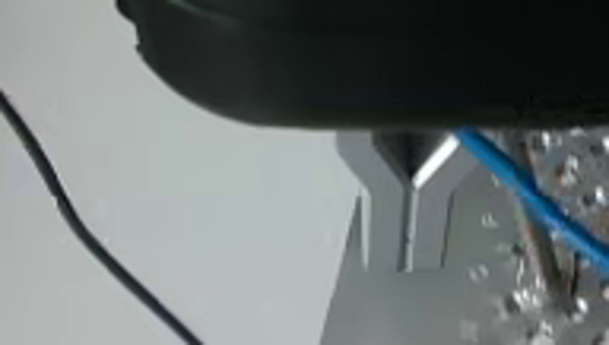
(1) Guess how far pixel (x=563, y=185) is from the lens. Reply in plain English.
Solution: 32.1 centimetres from the camera.
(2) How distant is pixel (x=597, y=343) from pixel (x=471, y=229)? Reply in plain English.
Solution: 5.7 centimetres or so.
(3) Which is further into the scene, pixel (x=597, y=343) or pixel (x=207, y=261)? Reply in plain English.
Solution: It would be pixel (x=207, y=261).
